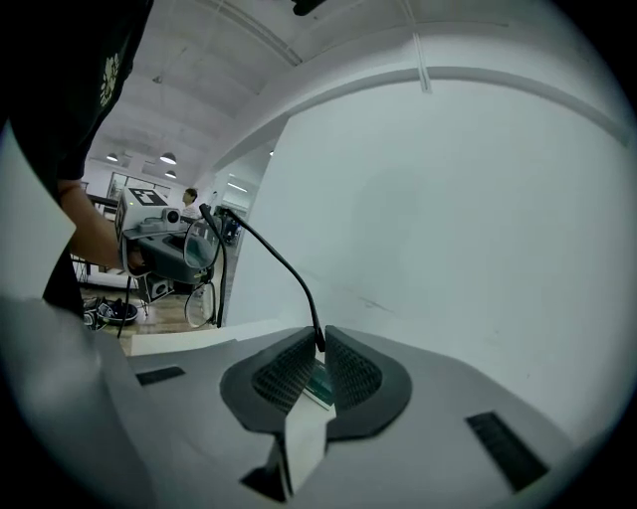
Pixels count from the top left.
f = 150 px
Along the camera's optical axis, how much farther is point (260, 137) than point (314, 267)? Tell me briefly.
73.1cm farther.
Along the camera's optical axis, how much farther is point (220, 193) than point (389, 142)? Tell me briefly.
297.8cm farther.
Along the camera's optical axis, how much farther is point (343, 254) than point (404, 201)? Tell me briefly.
10.7cm farther.
